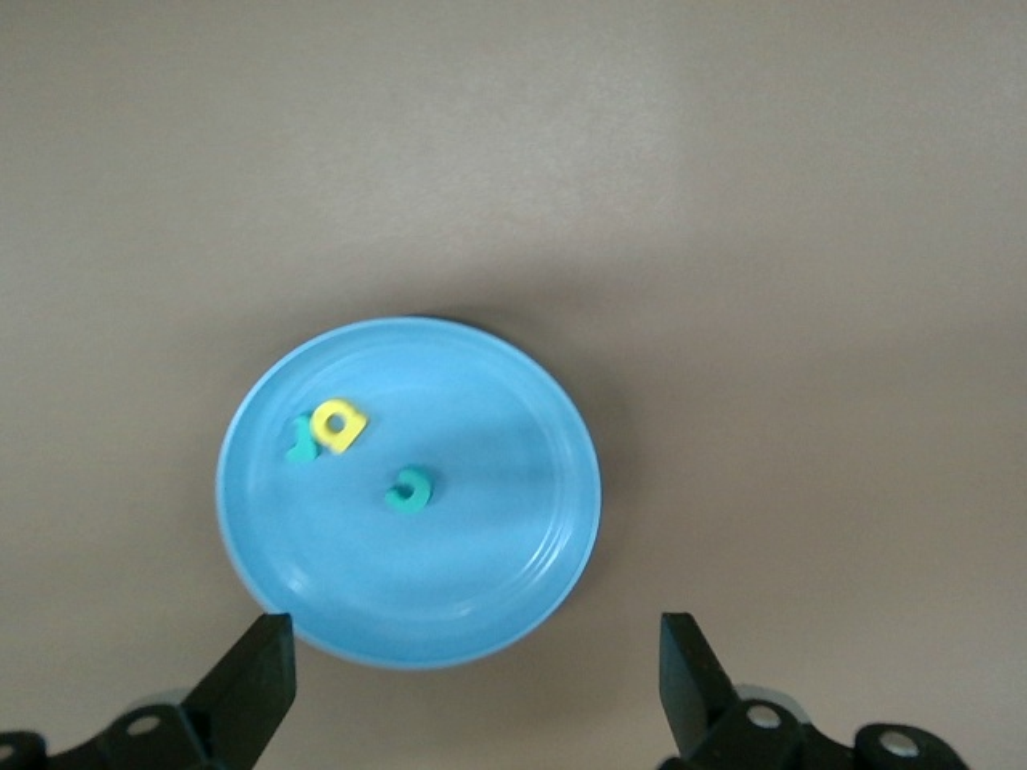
Q: I'd like to know the width of the blue plate located at (390,578). Use cm. Leave out the unit.
A: 19.8
Q: What's the distance to the blue plate located at (390,578) from the camera position (cm)? Leave out the unit.
A: 35.7
